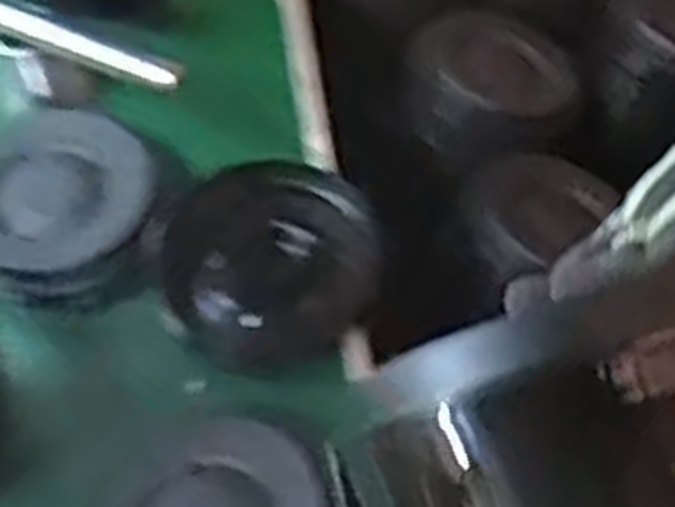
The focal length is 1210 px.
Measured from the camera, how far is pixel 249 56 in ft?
2.616

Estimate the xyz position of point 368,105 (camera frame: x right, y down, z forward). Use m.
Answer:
(0.021, -0.092, 0.779)

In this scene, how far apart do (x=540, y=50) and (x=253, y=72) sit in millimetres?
200

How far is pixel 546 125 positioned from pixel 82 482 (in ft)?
1.230

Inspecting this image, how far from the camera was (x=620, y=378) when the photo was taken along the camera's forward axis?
0.883ft

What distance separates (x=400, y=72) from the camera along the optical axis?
0.793 metres

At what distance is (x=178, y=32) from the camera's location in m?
0.811

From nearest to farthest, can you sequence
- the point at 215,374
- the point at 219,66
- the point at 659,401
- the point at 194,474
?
the point at 659,401, the point at 194,474, the point at 215,374, the point at 219,66

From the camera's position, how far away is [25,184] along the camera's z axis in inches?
28.67

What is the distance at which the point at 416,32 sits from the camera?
2.729ft

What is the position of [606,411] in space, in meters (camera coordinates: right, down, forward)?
(0.061, 0.036, 0.269)

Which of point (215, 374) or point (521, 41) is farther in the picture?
point (521, 41)

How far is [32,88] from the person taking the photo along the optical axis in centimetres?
75.9

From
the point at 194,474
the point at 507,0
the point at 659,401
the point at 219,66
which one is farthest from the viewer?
the point at 507,0

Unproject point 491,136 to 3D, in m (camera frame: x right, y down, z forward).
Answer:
(0.101, -0.076, 0.789)

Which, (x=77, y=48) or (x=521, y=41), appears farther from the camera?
(x=521, y=41)

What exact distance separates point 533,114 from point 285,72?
6.41 inches

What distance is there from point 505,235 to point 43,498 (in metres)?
0.300

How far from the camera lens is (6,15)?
29.08 inches

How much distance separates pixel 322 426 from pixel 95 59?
0.851 feet

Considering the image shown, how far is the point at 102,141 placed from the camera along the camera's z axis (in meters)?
0.737

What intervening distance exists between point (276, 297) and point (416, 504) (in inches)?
16.52

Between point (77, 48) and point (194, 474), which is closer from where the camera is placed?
point (194, 474)
